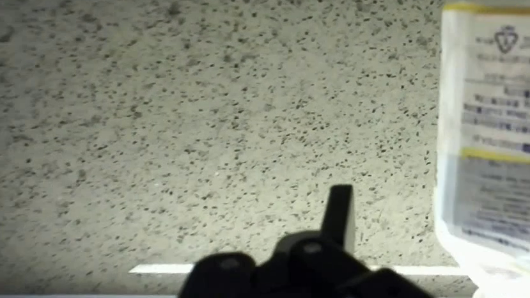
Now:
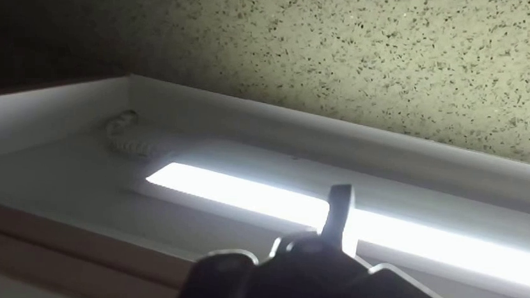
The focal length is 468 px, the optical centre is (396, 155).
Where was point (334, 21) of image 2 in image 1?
[136, 192]
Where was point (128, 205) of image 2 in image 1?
out of view
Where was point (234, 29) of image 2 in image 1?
[14, 220]
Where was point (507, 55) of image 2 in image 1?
hidden
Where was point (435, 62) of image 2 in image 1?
[263, 215]
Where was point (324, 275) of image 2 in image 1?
on the gripper
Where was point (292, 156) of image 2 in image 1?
out of view
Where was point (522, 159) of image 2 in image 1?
hidden
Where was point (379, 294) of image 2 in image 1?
on the gripper
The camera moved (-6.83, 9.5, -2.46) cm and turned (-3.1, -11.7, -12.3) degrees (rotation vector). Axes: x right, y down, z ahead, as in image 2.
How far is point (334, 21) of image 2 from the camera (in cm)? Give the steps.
Match in image 1: (136, 192)
Lens distortion: small
Without the rotation = (136, 192) rotated by (3.1, 11.7, 12.3) degrees = (250, 123)
Parallax in y = 123 - 21 = 102 px
Pixels from centre = 123 - 155 = -32 px
Depth = (focal length * move down - pixels from centre * move ahead) / parallax = (468 * 9.5 - (-32) * (-2.46)) / 102 = (4446 - 78.72) / 102 = 4367.28 / 102 = 42.8 cm
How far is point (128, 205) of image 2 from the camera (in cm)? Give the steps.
Match in image 1: out of view, so can't triangulate
Depth by eye ~ 33.6 cm
